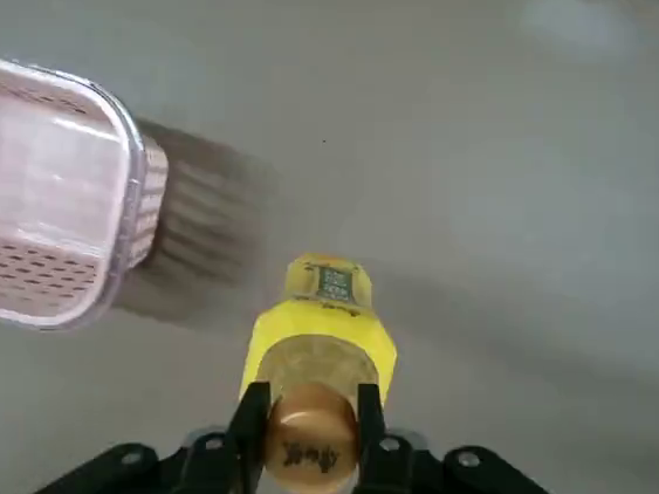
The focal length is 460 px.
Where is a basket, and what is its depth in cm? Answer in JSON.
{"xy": [64, 182], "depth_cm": 50.3}
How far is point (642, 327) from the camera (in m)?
0.58
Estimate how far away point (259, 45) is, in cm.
50.0
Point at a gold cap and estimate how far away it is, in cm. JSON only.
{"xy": [311, 427], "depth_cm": 13.4}
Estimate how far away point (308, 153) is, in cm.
52.0
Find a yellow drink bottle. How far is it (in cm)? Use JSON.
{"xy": [320, 343], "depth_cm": 17.2}
